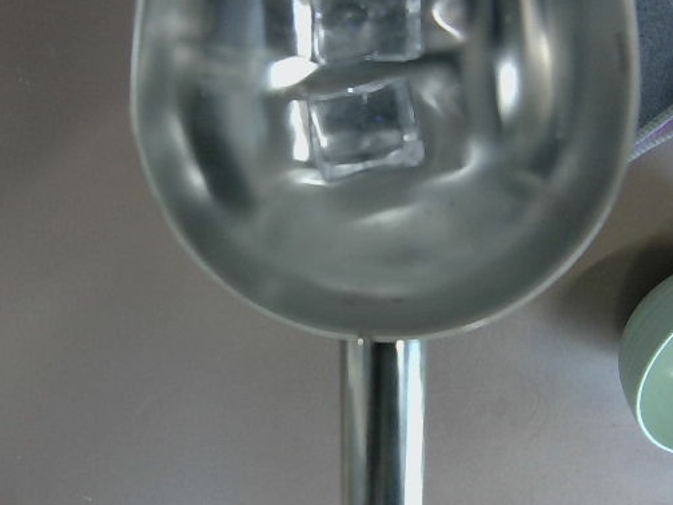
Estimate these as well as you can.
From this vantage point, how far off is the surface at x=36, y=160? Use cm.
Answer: 29.3 centimeters
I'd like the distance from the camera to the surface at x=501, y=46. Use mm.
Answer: 150 millimeters
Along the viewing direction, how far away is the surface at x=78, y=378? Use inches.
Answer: 14.2 inches
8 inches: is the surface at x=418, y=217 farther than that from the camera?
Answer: no
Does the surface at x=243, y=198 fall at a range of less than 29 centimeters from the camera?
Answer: yes
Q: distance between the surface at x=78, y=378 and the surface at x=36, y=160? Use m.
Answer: 0.135 meters
